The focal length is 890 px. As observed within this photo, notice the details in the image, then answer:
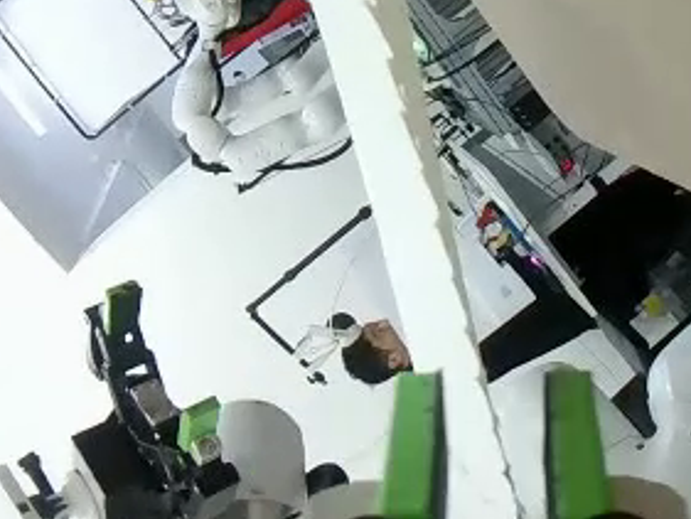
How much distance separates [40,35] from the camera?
15.583 feet

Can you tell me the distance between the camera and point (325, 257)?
3.442 meters

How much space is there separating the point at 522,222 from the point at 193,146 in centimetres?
102.0

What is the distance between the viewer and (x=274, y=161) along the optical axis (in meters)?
2.779

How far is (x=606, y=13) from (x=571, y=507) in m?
0.483

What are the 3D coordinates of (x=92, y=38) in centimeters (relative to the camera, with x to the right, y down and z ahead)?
(-144.9, -119.7, 478.5)

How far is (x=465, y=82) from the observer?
8.010 feet

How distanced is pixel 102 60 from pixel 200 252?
1.644 m

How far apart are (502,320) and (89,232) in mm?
2766

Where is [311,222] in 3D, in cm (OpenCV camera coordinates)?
(-14.3, -14.9, 366.9)

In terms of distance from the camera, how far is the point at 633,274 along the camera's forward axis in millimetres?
2632

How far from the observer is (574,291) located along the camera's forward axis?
2.434 metres

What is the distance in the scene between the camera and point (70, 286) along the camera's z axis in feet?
13.883

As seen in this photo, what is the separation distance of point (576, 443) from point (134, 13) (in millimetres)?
4982

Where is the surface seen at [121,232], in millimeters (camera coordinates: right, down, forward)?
(-1039, -112, 4055)

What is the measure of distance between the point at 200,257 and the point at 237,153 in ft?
3.925

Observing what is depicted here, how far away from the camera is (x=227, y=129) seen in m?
2.705

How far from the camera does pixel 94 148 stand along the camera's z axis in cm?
524.5
